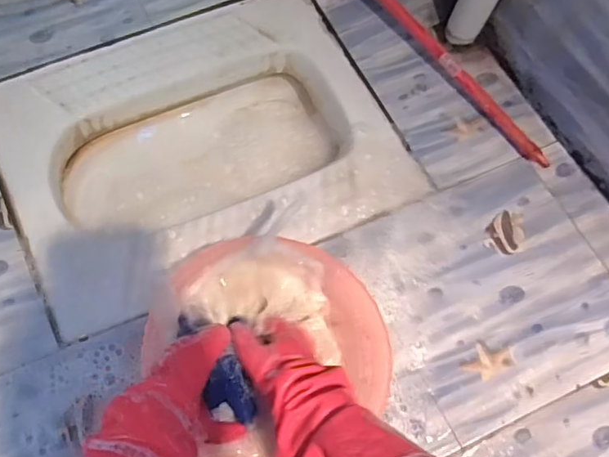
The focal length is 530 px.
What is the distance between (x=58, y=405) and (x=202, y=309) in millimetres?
206

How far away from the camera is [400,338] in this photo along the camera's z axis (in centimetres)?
68.8

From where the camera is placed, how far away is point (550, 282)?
2.490ft

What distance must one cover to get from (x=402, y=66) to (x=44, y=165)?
1.816 feet

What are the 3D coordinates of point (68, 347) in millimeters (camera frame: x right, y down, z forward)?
(-290, 146, 600)

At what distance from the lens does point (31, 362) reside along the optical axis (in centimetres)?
58.0

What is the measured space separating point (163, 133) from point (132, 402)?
1.973 ft

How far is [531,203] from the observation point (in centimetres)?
80.6

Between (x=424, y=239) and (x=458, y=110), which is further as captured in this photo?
(x=458, y=110)

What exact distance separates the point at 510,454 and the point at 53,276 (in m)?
0.599

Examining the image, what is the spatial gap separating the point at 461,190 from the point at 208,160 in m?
0.389

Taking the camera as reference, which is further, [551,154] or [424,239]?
[551,154]

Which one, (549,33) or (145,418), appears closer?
(145,418)

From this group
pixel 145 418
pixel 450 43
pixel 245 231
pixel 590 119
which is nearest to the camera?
pixel 145 418

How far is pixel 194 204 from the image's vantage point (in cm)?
82.6

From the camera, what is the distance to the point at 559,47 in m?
0.820

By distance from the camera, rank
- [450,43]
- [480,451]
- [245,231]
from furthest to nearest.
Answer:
[450,43] → [245,231] → [480,451]

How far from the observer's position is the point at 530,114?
0.873m

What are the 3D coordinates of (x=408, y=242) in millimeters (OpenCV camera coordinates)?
(132, 22, 744)

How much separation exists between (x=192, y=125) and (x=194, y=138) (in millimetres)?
34

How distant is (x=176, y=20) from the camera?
0.834 meters

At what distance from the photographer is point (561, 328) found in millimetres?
732

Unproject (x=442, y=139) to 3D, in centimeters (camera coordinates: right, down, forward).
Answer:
(19.0, -12.3, 82.6)
